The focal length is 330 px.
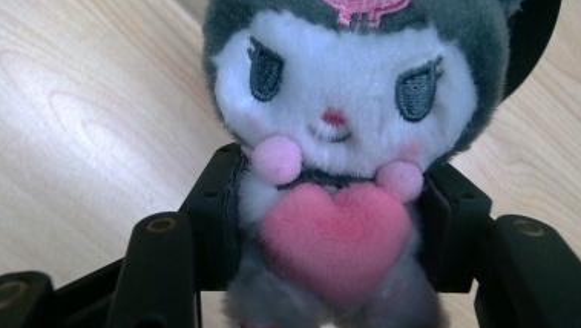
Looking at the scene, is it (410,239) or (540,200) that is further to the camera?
(540,200)

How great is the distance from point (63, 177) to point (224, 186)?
0.141 m

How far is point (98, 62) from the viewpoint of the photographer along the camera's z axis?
0.171 metres

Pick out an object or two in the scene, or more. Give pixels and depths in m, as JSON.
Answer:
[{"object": "plush doll", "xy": [347, 126], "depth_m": 0.071}]

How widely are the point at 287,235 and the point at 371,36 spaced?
4.3cm

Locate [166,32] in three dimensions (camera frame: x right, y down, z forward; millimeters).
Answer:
(-65, -69, 173)

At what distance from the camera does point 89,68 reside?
17.1 cm

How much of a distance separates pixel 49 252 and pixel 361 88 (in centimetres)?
18.8

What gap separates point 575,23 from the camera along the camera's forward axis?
0.676 feet

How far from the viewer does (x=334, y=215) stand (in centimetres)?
7.1

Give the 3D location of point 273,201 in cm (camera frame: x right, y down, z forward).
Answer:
(-0.4, 0.9, 7.7)

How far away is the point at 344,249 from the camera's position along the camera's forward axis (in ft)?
0.222

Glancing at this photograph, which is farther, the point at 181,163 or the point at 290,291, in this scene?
the point at 181,163

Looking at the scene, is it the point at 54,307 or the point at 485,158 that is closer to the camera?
the point at 54,307

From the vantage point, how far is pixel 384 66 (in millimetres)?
64

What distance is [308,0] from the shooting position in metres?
0.062

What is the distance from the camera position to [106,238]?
0.180 metres

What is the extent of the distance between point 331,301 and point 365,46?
5.2 cm
